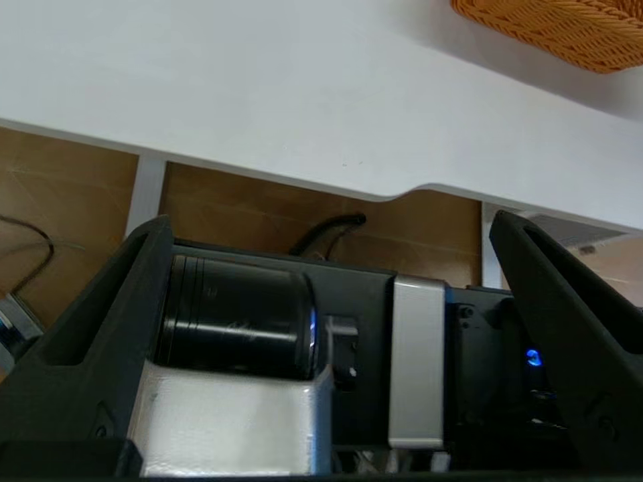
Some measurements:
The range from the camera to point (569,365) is 91 mm.
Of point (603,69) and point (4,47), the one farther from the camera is point (603,69).
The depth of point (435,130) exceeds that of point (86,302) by 354 mm.
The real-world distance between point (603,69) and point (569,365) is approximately 576 mm.
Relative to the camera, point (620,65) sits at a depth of 514 mm.
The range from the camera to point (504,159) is 464 mm.
